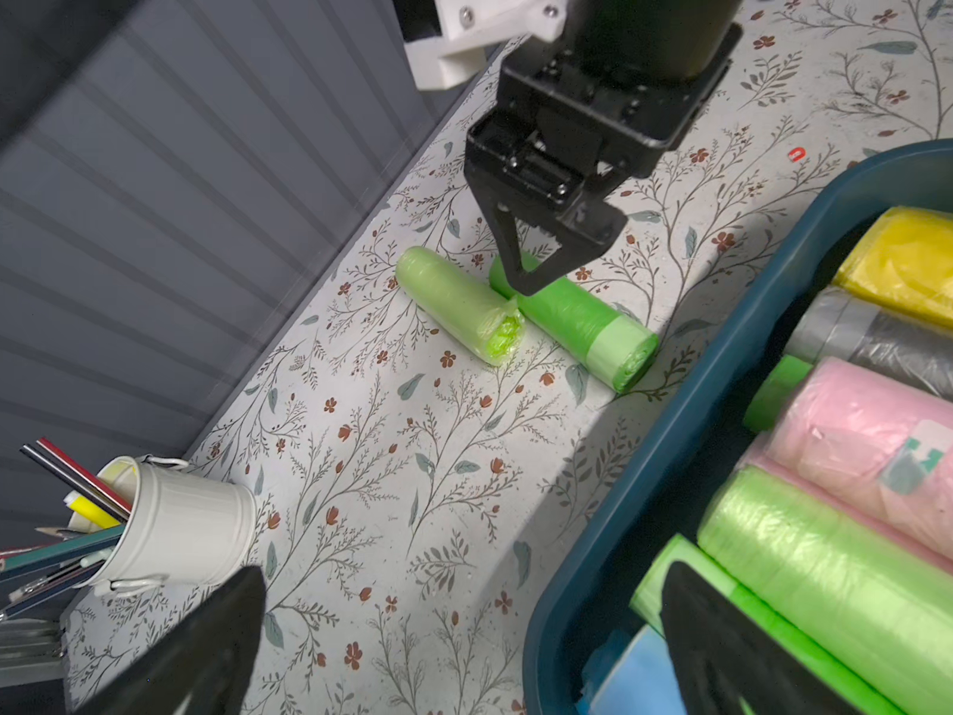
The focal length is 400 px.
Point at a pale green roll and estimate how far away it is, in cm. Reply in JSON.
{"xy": [482, 319], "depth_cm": 32.0}
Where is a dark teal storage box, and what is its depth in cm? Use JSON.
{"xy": [629, 522], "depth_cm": 22.2}
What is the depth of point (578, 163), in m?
0.152
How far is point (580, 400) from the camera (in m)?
0.307
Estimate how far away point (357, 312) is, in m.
0.467
